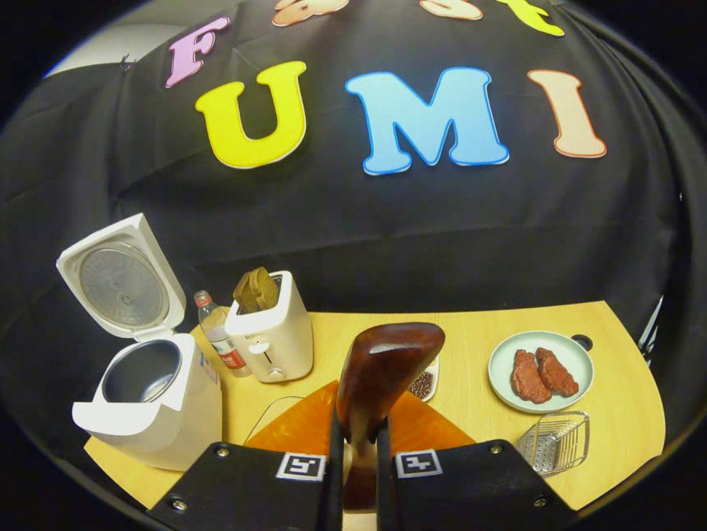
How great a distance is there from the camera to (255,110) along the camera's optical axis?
0.521 meters

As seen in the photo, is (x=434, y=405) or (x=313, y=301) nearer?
(x=434, y=405)

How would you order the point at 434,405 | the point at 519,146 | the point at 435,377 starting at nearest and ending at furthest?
the point at 434,405
the point at 435,377
the point at 519,146

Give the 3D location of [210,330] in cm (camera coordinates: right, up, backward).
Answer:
(-26.7, -13.6, -42.7)

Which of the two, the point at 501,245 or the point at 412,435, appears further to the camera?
the point at 501,245

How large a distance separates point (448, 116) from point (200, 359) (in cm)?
74.6

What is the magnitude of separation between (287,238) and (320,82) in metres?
0.466

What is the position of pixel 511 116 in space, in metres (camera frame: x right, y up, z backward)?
(0.362, 0.393, -0.435)

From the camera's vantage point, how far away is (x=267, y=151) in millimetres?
568

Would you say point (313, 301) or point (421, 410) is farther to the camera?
point (313, 301)

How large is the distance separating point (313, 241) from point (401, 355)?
624mm

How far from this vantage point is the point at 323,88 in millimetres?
487

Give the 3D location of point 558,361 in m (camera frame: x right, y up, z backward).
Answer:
(0.351, -0.184, -0.323)

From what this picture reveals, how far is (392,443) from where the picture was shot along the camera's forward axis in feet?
0.249

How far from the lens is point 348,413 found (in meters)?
0.084

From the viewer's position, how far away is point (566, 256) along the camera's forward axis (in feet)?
1.699

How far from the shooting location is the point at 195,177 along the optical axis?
2.029 ft

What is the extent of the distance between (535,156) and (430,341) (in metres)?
0.643

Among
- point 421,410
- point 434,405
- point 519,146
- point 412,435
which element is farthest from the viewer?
point 519,146

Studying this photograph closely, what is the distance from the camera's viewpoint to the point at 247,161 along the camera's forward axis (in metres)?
0.584

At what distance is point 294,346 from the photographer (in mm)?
437

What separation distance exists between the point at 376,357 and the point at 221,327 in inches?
17.71

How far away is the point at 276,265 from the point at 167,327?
0.377 m
